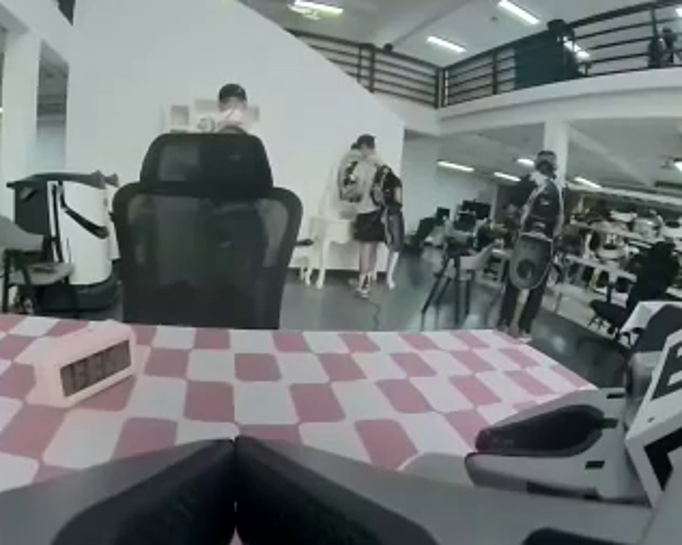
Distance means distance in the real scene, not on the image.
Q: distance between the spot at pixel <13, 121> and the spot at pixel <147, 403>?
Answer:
The Euclidean distance from the spot at pixel <13, 121> to the spot at pixel <147, 403> measures 122.4in.
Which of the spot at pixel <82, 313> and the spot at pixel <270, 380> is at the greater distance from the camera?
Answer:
Of the spot at pixel <82, 313> and the spot at pixel <270, 380>, the one farther from the camera is the spot at pixel <82, 313>.
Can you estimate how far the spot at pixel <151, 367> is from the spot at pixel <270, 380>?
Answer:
A string stretched from the spot at pixel <270, 380> to the spot at pixel <151, 367> would measure 7.2in.
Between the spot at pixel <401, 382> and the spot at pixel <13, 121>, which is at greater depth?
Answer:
Depth comparison of the spot at pixel <401, 382> and the spot at pixel <13, 121>: the farther is the spot at pixel <13, 121>.
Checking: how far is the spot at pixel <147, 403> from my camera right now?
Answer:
Along the camera's viewing axis, the spot at pixel <147, 403> is 13.6in out.
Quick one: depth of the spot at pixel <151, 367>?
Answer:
From the lens, the spot at pixel <151, 367> is about 16.6in away.
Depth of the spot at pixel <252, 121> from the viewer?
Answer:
The camera is separated from the spot at pixel <252, 121> by 135.8in.
